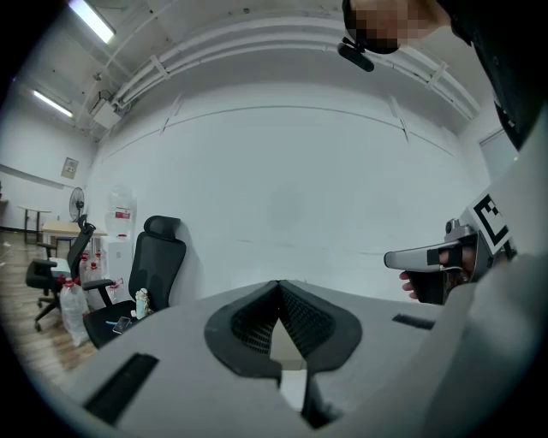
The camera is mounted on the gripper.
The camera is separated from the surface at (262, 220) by 78.6 centimetres.
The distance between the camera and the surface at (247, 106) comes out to 91.9 centimetres.
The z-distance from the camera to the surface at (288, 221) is 76.8 centimetres.
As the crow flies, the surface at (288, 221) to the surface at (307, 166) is 38.2 centimetres.
